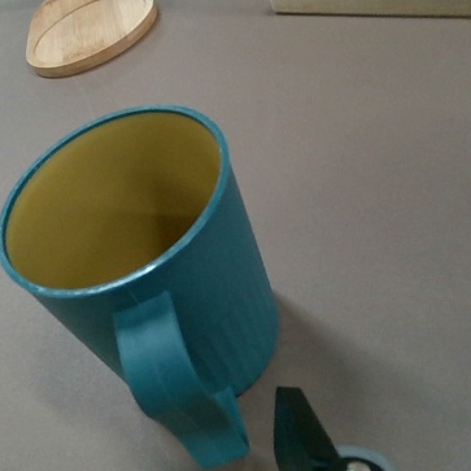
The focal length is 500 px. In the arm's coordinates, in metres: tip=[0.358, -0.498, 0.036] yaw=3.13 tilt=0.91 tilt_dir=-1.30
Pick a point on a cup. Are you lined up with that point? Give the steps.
Cup: at (130, 248)
Spot straight below the gripper: (175, 461)
Gap right in the picture ≈ -0.005 m
Gap up in the picture ≈ 0.082 m
Picture right, in the arm's axes = (cos(yaw), sin(yaw)) = (cos(3.13), sin(3.13)) = (-1.000, 0.012)
Picture up, in the arm's axes = (-sin(yaw), cos(yaw)) = (-0.012, -1.000)
Move = gap right * picture right + gap up * picture up = -0.005 * (-1.000, 0.012) + 0.082 * (-0.012, -1.000) = (0.004, -0.082) m
Goal = tip + move = (0.358, -0.498) + (0.004, -0.082) = (0.362, -0.580) m
Distance to move = sqrt(0.004^2 + (-0.082)^2) = 0.082 m
Lined up (within 0.02 m)? 0.082 >= 0.02, so no
